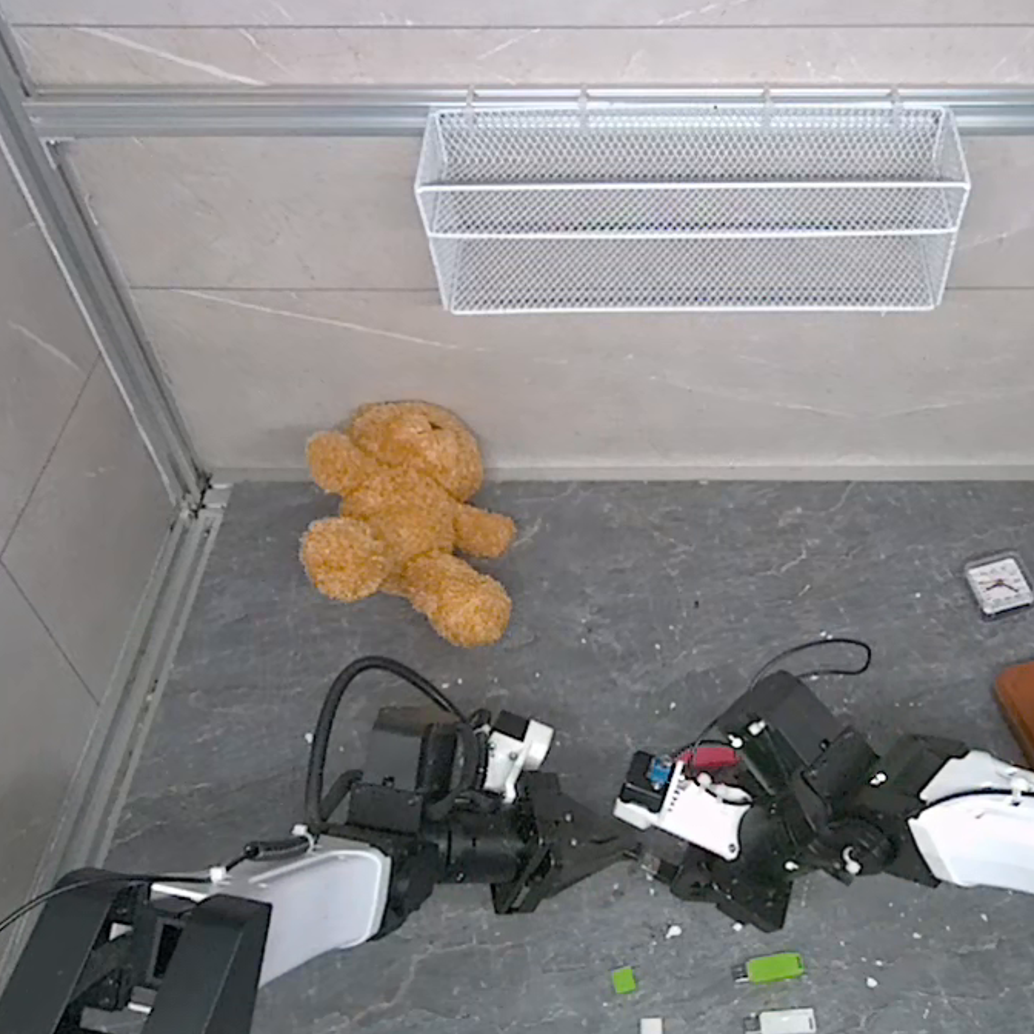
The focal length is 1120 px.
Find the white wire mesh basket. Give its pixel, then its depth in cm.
(502, 228), 95.4 cm
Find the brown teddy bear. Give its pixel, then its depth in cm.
(405, 474), 111.3 cm
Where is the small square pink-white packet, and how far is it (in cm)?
(1000, 583), 111.2 cm
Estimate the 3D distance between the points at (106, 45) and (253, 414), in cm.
38.6
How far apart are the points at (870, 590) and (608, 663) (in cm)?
27.8
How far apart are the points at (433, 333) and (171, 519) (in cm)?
38.9
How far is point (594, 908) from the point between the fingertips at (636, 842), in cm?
9.2
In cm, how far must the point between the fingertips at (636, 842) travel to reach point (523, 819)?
10.3
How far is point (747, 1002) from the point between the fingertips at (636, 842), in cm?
15.3
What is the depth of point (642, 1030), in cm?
85.7
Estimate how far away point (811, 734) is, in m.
0.706
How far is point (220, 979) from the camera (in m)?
0.468
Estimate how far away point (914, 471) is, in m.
1.256
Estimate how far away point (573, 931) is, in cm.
90.7
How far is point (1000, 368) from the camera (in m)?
1.157
